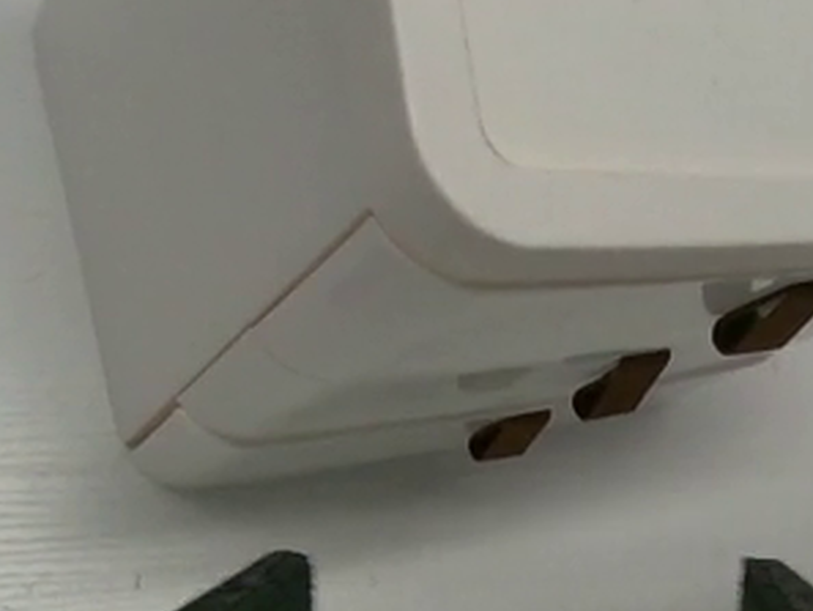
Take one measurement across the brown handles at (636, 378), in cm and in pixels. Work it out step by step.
Actual span ≈ 3.9 cm
Opposite edges: (582, 418), (670, 353)
Span in the image = √((670 − 582)² + (418 − 353)²) = 109 px
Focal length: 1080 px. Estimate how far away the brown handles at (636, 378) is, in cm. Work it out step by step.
Distance = focal length × actual span / span in the image = 1080 × 3.9 / 109 = 38.6 cm
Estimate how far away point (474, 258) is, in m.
0.202
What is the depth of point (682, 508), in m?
0.530
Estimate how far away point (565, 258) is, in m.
0.211
